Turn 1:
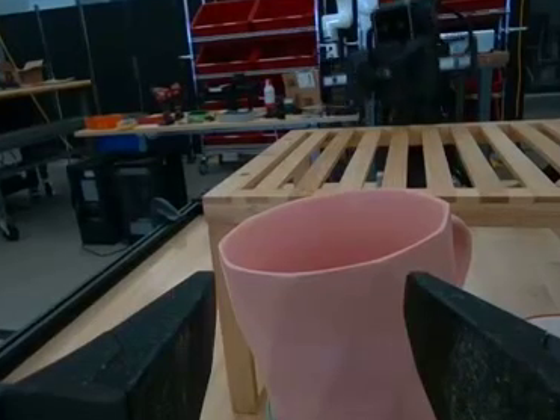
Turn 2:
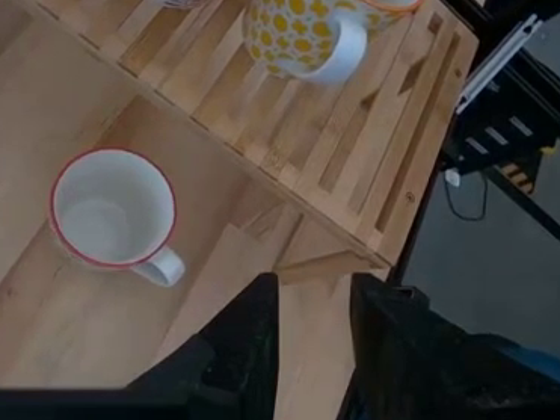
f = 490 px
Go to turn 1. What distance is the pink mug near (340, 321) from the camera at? It's 0.15 m away.
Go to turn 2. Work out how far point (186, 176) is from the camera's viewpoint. It's about 0.47 m away.
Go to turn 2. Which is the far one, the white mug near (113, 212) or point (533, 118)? It's point (533, 118).
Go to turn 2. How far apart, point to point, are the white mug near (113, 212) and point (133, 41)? That's roughly 0.17 m.
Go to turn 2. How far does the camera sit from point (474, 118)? Maybe 0.82 m.
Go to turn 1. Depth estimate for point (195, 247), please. Close to 0.72 m.
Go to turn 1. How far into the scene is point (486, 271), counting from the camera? 0.54 m, roughly.
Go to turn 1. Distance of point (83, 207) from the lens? 3.94 m from the camera.
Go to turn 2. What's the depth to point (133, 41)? 0.30 m.
